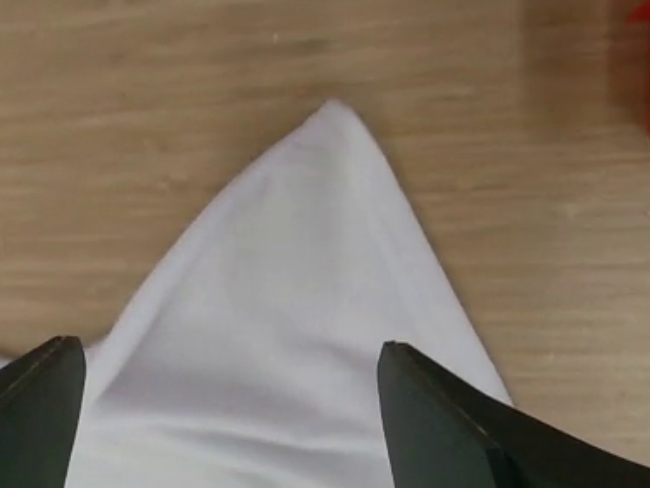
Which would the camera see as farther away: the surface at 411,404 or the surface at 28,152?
The surface at 28,152
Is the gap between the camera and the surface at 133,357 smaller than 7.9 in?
No
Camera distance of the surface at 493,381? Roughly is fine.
About 11 in
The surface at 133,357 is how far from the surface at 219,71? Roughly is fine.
About 5 in
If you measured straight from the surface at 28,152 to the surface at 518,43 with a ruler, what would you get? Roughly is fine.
About 8 in
